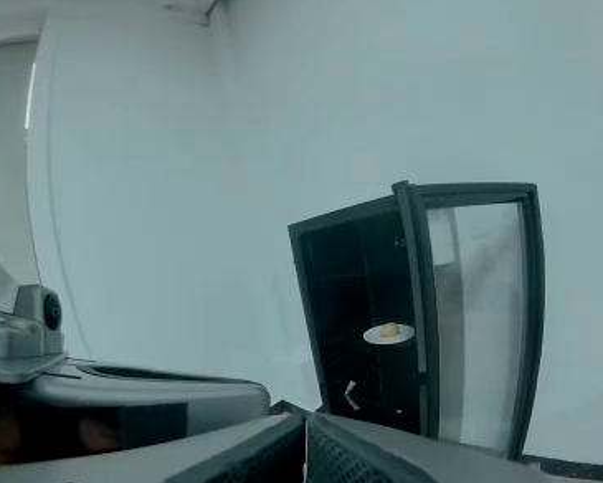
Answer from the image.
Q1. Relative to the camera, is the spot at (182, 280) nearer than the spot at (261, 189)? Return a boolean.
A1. True

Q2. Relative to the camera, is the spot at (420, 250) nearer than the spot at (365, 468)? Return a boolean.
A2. False

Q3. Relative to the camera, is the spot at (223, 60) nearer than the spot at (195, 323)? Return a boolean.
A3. False

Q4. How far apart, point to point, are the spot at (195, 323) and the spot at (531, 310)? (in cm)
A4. 131.1 cm

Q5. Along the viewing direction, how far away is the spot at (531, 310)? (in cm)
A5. 51.5 cm

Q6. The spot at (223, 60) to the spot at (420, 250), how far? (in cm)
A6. 163.8 cm

